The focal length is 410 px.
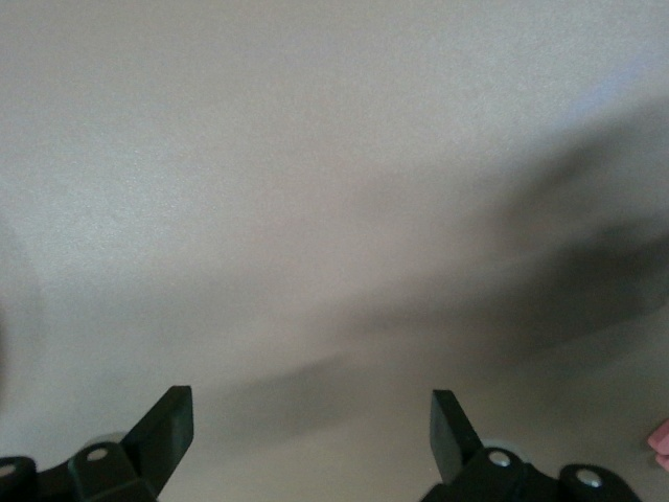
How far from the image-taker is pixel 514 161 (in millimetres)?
230

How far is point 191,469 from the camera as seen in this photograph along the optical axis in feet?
0.852

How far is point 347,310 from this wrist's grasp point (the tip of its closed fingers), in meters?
0.086

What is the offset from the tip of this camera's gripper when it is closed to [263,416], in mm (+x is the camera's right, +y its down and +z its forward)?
(-36, 39, 90)

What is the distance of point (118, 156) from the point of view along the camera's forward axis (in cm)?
22.7

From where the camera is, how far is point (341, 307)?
24.3cm

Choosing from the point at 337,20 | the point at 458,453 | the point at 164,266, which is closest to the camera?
the point at 458,453

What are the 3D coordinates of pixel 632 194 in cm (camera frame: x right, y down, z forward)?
(17.2, -3.6, 23.4)

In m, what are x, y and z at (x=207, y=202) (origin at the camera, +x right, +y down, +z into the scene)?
(-0.075, -0.030, 0.232)

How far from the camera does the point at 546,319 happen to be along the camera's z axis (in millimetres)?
246

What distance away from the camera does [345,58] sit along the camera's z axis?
220mm

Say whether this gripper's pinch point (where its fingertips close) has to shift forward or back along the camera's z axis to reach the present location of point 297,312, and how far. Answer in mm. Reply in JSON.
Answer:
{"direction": "forward", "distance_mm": 79}

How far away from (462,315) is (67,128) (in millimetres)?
251

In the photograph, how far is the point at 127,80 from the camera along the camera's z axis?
22.0 cm

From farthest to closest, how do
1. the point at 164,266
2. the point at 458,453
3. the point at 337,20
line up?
the point at 164,266 > the point at 337,20 > the point at 458,453

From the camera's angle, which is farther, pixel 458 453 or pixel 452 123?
pixel 452 123

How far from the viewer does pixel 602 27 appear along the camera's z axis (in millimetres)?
218

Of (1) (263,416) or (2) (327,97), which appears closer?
(2) (327,97)

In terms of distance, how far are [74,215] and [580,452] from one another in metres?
0.346

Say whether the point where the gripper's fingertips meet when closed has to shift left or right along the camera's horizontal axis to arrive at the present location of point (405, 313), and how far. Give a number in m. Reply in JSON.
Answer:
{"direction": "right", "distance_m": 0.051}

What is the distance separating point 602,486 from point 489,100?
0.193 metres

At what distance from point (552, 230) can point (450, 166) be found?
0.237ft

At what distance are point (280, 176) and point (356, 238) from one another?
56 millimetres

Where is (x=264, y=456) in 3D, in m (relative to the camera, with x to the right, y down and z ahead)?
(-0.047, 0.129, 0.259)

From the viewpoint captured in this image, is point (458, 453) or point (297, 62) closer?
point (458, 453)

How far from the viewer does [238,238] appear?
0.235m

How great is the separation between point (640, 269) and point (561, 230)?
5.5 cm
